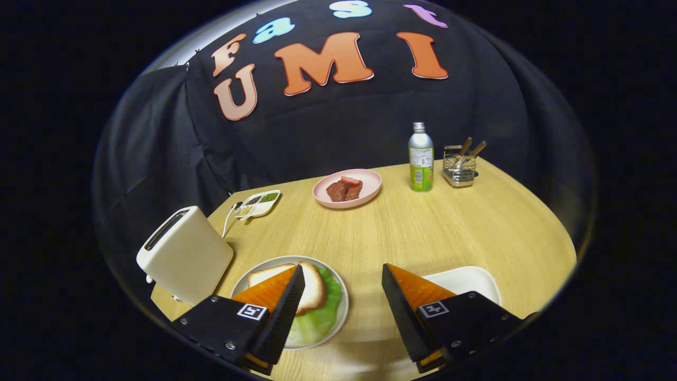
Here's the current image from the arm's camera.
### How much greater is the camera distance to the spot at pixel column 239, row 174 than to the spot at pixel column 294, row 247 in inches?
23.6 inches.

### Tell me which of the spot at pixel column 278, row 151 and the spot at pixel column 430, row 179 is more distant from the lens.
The spot at pixel column 278, row 151.

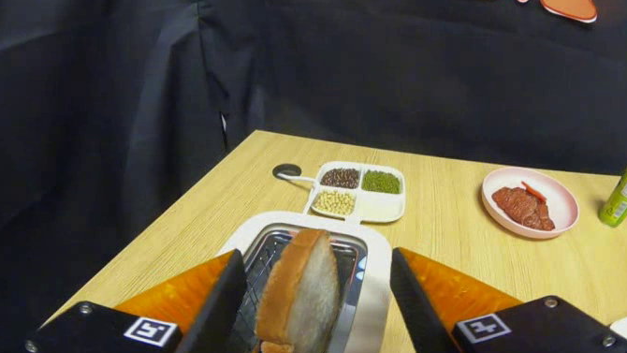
### How much greater is the camera distance to the spot at pixel column 143, row 204 than to the spot at pixel column 493, row 216 in inches?
14.9 inches.

### Tell me which of the spot at pixel column 465, row 325 and the spot at pixel column 177, row 150 is more distant from the lens.
The spot at pixel column 177, row 150.

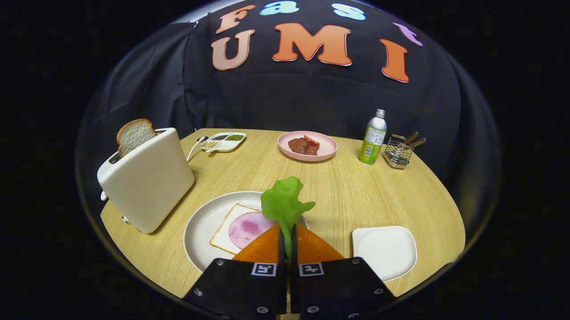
### How much greater is the camera distance to the spot at pixel column 383, row 226 than to the spot at pixel column 372, row 250 in inches?
2.0 inches.

### Tell me which of the spot at pixel column 328, row 105 and the spot at pixel column 372, row 184 is more distant from the lens.
The spot at pixel column 328, row 105.

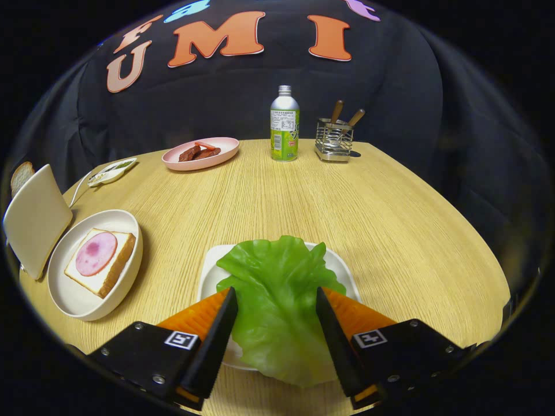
### How much greater is the camera distance to the spot at pixel column 300, row 128 than to the spot at pixel column 278, row 101 in inches?
12.6 inches.

### Tell me which of the spot at pixel column 251, row 183 and the spot at pixel column 272, row 163 is more distant from the lens.
The spot at pixel column 272, row 163.

